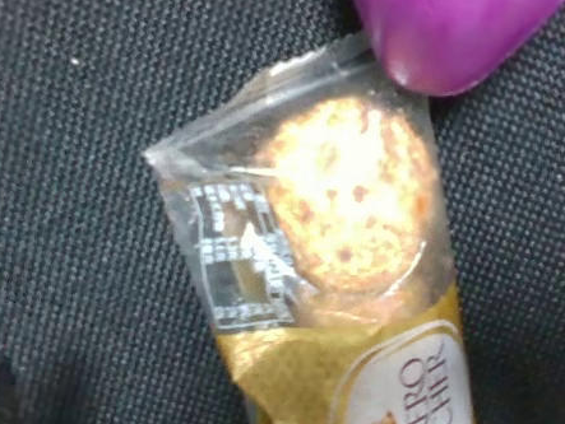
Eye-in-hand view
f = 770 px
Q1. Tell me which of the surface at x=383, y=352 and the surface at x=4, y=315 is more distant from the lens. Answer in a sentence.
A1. It's the surface at x=4, y=315.

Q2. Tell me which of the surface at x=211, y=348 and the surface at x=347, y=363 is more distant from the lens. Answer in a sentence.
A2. It's the surface at x=211, y=348.

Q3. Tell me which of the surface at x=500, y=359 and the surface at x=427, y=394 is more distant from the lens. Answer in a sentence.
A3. It's the surface at x=500, y=359.

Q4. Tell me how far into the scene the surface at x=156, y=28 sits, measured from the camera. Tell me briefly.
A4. Roughly 5.9 in.

